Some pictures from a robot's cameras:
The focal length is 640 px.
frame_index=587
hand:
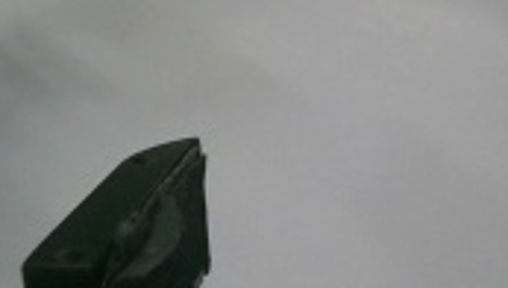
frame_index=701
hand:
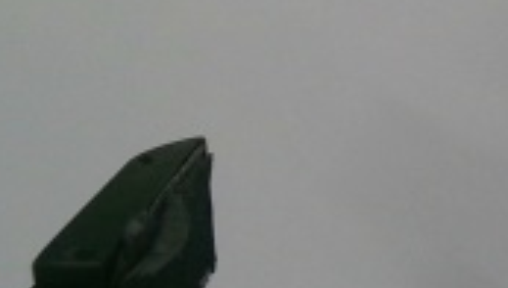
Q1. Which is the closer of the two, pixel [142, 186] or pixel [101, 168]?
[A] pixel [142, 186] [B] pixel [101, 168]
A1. [A]

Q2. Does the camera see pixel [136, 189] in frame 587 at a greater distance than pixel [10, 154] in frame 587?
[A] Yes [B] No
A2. [B]

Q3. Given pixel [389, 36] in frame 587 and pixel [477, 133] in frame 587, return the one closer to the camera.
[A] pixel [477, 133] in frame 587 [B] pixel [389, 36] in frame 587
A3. [A]

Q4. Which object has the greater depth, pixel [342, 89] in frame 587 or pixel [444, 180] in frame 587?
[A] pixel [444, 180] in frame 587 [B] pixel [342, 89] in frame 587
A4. [B]

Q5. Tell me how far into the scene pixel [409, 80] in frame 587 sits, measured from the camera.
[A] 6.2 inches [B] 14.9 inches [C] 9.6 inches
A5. [C]

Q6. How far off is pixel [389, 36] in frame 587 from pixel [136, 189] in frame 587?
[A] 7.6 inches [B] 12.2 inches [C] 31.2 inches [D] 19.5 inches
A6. [A]

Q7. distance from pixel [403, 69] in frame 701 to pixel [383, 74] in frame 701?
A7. 0.3 inches

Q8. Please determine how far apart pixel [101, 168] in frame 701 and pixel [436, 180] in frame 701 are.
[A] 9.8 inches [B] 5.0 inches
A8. [B]

